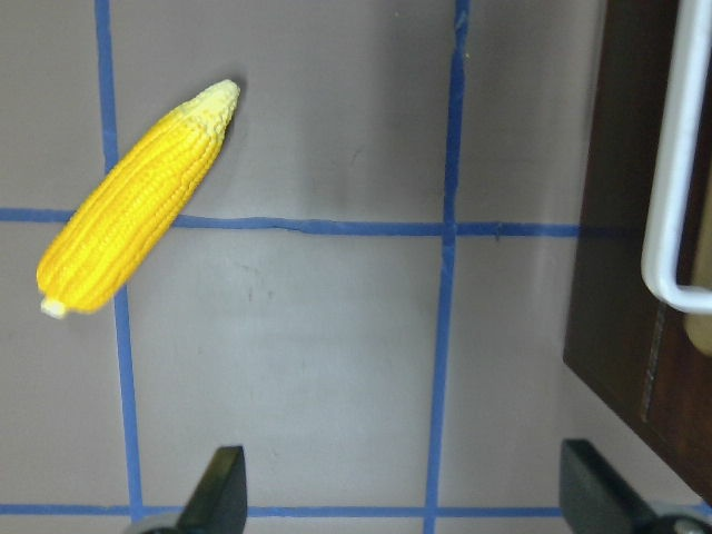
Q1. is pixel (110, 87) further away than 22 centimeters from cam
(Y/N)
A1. Y

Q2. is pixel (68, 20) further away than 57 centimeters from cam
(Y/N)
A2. N

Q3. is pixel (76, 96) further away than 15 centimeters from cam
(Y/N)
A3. Y

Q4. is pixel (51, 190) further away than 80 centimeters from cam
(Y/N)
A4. N

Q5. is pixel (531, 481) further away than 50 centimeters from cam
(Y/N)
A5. N

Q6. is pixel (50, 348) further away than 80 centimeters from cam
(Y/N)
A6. N

